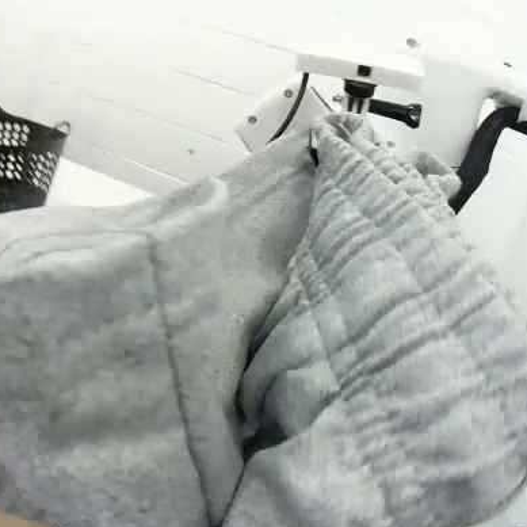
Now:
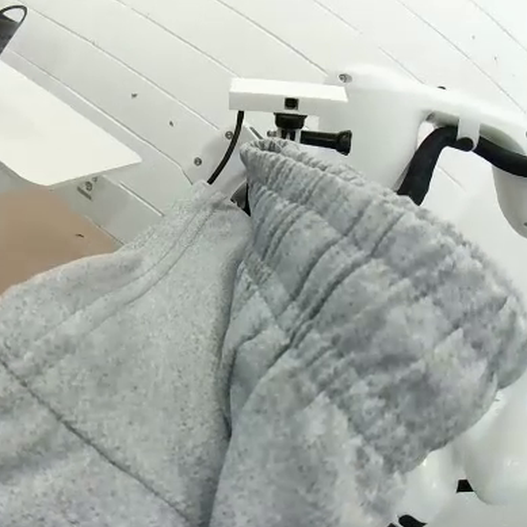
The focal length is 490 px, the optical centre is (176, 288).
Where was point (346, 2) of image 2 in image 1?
[371, 9]
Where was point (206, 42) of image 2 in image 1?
[247, 84]
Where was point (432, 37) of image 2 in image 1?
[463, 24]
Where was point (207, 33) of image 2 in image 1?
[246, 74]
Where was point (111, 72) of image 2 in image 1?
[163, 133]
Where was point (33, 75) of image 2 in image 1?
[87, 151]
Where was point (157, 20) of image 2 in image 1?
[194, 72]
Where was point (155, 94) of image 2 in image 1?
[210, 146]
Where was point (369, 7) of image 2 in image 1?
[395, 9]
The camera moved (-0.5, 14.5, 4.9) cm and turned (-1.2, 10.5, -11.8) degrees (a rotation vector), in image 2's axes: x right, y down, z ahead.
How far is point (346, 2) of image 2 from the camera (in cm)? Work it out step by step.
Match in image 1: (371, 9)
Lens distortion: too large to triangulate
Depth by eye: about 140.4 cm
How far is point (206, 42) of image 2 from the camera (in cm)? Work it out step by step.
Match in image 1: (247, 84)
Lens distortion: too large to triangulate
Depth by eye: about 154.2 cm
